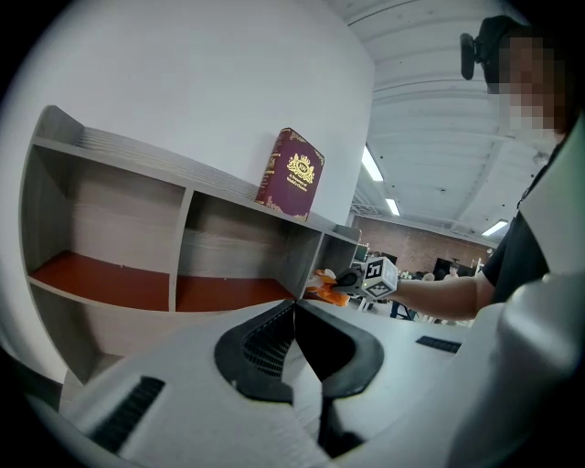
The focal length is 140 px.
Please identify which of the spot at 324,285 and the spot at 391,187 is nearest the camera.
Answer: spot at 324,285
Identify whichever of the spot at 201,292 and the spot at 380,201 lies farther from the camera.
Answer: spot at 380,201
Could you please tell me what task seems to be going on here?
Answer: Handling items near a shelf with grippers
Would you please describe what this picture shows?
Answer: A wide-angle view past a black gripper shows a grey wooden shelf unit with a decorated book on top, while a person on the right reaches towards it holding a device with a black-and-white marker cube near an orange object.
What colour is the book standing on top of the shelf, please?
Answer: Dark red with gold decoration
